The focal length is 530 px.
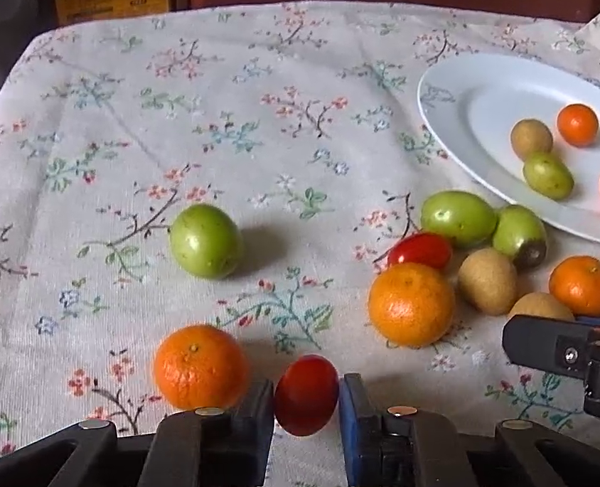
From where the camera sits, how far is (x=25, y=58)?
13.91 inches

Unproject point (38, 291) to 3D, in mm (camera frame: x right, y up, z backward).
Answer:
(-114, -20, -212)

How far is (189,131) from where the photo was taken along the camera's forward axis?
0.302 meters

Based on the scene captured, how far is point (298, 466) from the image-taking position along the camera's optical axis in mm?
171

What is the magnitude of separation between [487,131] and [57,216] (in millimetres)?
259

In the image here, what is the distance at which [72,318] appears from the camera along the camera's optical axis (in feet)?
0.667

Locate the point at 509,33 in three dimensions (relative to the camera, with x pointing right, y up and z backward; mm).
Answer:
(199, 203, -454)

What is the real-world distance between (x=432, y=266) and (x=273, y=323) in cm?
7.4

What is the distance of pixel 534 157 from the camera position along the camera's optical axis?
272 mm

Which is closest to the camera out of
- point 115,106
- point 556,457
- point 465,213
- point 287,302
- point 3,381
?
point 556,457

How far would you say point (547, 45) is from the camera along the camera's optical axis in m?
0.443

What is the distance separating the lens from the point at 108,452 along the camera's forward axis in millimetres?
88

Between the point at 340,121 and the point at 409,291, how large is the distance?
0.501 feet

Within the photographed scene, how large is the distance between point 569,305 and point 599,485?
0.158 metres

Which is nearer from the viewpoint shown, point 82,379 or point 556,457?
point 556,457

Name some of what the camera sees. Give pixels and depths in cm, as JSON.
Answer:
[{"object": "orange", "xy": [200, 367], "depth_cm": 16.9}, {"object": "lone green fruit", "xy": [204, 241], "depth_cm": 21.3}, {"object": "tabletop", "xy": [183, 104], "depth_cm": 32.2}, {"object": "red tomato", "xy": [306, 394], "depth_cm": 14.3}]

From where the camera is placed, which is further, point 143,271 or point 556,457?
point 143,271

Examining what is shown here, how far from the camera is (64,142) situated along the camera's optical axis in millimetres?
287
